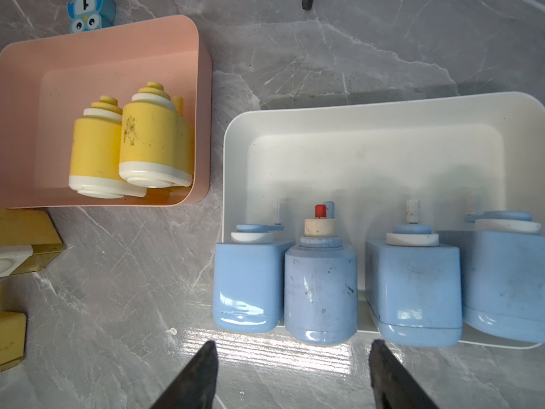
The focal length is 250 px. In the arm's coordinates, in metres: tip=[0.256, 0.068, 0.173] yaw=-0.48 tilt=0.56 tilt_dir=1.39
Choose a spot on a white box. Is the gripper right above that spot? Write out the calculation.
White box: pixel (368, 114)
Spot straight below the gripper: (315, 303)
Gap right in the image ≈ 0.043 m
Gap up in the image ≈ 0.147 m
Image right, in the arm's axes = (cos(yaw), sin(yaw)) = (cos(-0.48), sin(-0.48)) = (0.887, -0.462)
Image up, in the arm's axes = (-sin(yaw), cos(yaw)) = (0.462, 0.887)
Move = gap right * image right + gap up * image up = 0.043 * (0.887, -0.462) + 0.147 * (0.462, 0.887) = (0.106, 0.111) m
Target = tip + move = (0.256, 0.068) + (0.106, 0.111) = (0.362, 0.179) m
Distance to move = sqrt(0.106^2 + 0.111^2) = 0.153 m
Lined up (within 0.02 m)? 0.153 >= 0.02, so no
